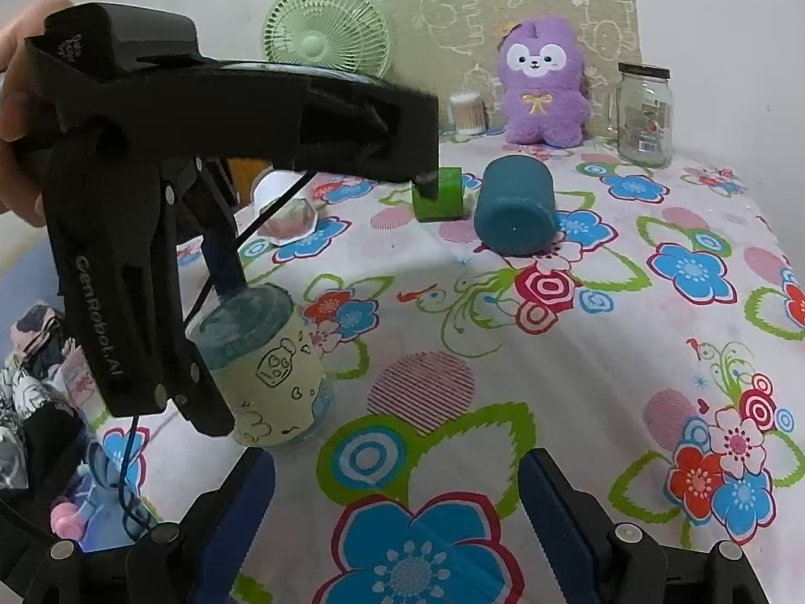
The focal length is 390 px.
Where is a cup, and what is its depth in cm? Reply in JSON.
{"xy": [266, 375], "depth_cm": 17.2}
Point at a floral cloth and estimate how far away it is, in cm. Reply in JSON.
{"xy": [619, 331], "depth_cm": 21.2}
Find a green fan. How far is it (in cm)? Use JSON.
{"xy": [325, 28], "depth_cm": 40.1}
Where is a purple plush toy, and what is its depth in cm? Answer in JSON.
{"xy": [542, 87], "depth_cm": 43.0}
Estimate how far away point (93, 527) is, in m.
0.513
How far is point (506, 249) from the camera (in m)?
0.286
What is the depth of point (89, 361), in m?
0.088
